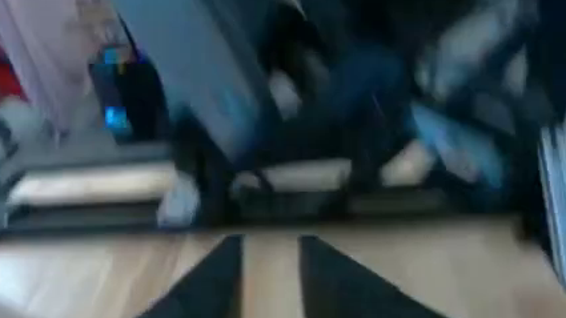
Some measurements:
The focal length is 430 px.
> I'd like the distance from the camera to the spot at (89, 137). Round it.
about 2.7 metres
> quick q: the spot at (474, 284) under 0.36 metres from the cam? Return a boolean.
false
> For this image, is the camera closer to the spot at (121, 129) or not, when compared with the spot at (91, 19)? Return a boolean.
false
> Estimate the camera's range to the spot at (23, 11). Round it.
about 2.4 metres
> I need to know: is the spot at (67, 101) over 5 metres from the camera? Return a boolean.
false
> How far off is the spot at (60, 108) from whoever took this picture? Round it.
about 2.7 metres
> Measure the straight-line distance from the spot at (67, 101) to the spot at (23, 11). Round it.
about 0.6 metres
